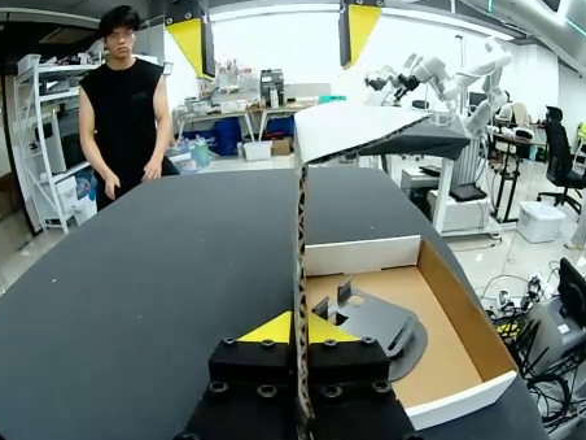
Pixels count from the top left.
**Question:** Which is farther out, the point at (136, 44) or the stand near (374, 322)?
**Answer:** the point at (136, 44)

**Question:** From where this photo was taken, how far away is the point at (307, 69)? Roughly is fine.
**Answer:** 421 centimeters

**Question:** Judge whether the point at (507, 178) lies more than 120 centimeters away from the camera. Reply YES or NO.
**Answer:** YES

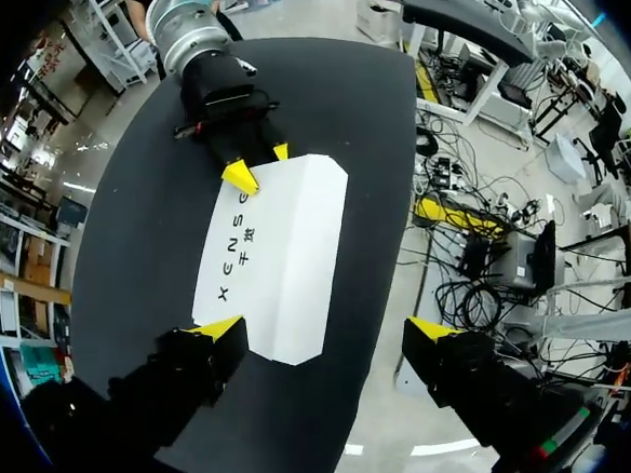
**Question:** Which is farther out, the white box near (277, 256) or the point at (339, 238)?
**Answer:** the point at (339, 238)

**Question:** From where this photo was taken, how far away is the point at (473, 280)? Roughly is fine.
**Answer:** 85 centimeters

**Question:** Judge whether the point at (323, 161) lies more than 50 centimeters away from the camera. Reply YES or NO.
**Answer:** NO

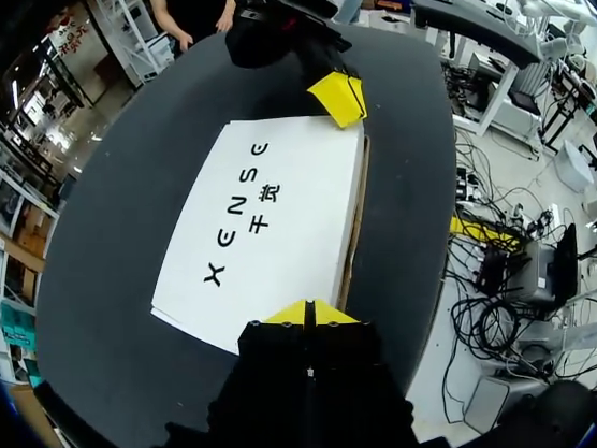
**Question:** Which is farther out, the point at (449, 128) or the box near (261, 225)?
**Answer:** the point at (449, 128)

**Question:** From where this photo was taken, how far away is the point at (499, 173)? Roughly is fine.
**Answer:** 96 centimeters

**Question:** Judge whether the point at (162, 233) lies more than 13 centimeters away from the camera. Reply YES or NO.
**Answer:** YES

